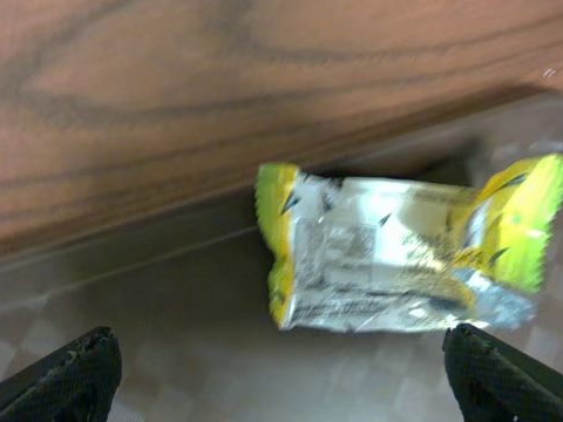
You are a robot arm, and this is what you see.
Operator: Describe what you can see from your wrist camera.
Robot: A crumpled clear and silvery wrapper with yellow-green ends lies on a dark grey surface beside a brown wood-grain surface, with two dark gripper tips at the lower corners.
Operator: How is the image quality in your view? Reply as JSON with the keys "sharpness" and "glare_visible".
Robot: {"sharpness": "somewhat soft", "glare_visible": true}
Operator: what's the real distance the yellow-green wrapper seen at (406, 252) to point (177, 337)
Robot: around 8.5 centimeters
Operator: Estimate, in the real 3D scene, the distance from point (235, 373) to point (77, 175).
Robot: around 9.4 centimeters
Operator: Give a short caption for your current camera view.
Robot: Shiny crumpled wrapper beside wood grain
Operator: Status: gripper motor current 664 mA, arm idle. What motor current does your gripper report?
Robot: My gripper motor current is 664 mA.
